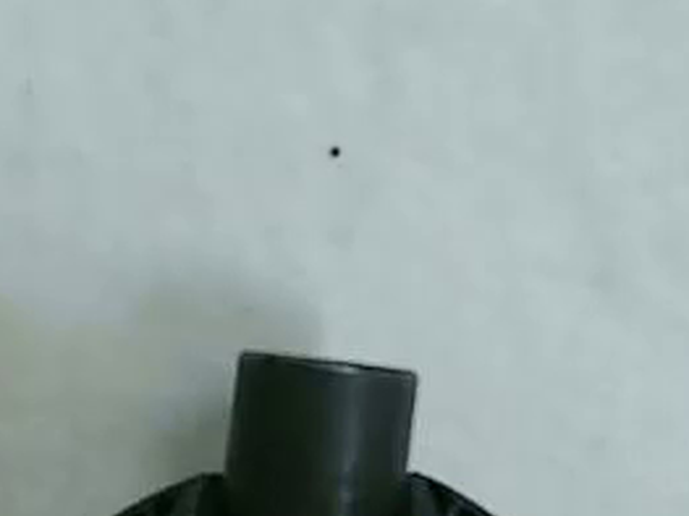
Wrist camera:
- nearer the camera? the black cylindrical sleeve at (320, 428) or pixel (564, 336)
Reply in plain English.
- Weighing the black cylindrical sleeve at (320, 428) against pixel (564, 336) for camera distance, the nearer is the black cylindrical sleeve at (320, 428).
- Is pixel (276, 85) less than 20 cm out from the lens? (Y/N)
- Y
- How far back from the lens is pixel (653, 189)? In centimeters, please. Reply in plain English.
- The z-distance from the camera to pixel (653, 189) is 13.2 cm.
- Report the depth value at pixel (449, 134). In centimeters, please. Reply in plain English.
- In camera coordinates, pixel (449, 134) has a depth of 12.9 cm.
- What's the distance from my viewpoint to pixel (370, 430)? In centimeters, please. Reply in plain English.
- Along the camera's viewing axis, pixel (370, 430) is 11.3 cm out.
